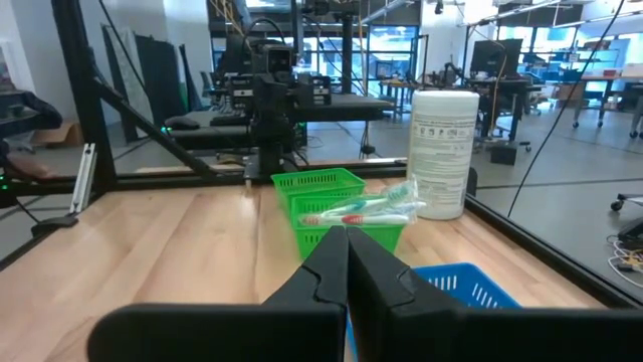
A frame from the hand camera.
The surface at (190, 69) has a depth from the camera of 4.93 meters.
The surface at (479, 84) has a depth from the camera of 4.22 meters.
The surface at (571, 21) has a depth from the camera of 4.69 meters.
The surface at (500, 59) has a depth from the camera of 3.97 meters.
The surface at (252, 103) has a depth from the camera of 0.57 meters.
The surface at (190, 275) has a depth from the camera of 0.41 meters.
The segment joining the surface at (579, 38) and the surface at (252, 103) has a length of 6.07 meters.
